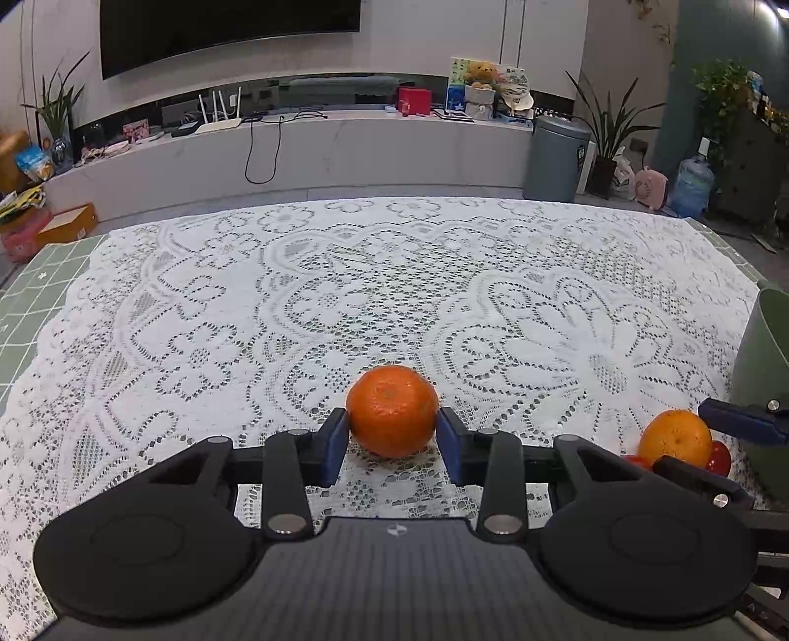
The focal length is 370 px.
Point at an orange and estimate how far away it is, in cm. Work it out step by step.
Location: (393, 406)
Endpoints: (392, 365), (392, 457)
Apparent span = 457 - 365 = 92 px
Physical span ≈ 4.2 cm
Depth = focal length * physical span / apparent span = 370 * 4.2 / 92 = 16.9 cm
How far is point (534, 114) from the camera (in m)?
1.50
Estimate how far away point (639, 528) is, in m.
0.05
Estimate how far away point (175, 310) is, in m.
0.25
